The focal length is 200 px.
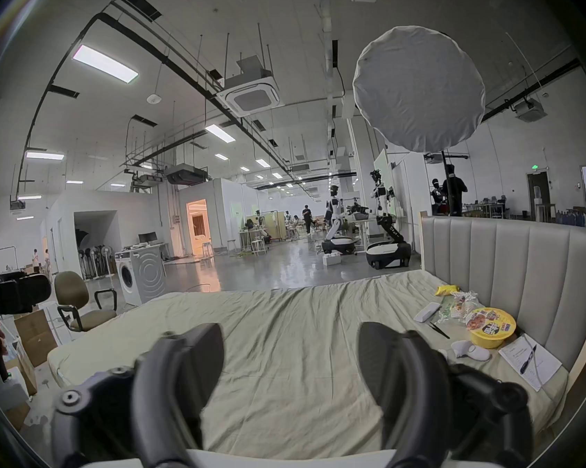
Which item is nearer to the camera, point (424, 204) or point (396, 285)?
point (396, 285)

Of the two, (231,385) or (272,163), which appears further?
(272,163)

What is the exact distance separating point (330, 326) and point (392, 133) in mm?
1213

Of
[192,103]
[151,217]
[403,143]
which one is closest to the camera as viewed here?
[403,143]

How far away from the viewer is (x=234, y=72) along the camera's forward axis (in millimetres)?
4075

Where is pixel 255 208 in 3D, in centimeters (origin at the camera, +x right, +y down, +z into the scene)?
(-154.6, -106.7, 796.4)

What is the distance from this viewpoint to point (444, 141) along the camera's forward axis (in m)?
0.92

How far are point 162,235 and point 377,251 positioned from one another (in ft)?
25.43

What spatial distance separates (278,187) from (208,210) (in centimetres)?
298.7

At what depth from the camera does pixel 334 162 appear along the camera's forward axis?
748.9cm

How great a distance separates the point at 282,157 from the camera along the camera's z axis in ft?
26.64

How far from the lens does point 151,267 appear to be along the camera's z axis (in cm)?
239.4

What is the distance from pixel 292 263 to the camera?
4.33 meters

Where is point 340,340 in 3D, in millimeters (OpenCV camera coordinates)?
(166, 369, 608)

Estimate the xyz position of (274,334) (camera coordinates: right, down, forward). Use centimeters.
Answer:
(-7.0, 39.2, 69.7)

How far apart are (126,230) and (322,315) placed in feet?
25.11

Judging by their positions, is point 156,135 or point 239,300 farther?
point 156,135

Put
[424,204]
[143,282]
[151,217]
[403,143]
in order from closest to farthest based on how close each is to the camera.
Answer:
1. [403,143]
2. [143,282]
3. [424,204]
4. [151,217]

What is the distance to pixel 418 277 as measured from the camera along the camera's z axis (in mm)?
1004

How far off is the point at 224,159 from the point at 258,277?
20.663 feet

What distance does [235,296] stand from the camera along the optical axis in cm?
117.9

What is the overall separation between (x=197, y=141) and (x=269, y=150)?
3045 millimetres

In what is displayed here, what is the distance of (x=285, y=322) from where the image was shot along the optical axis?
789 mm
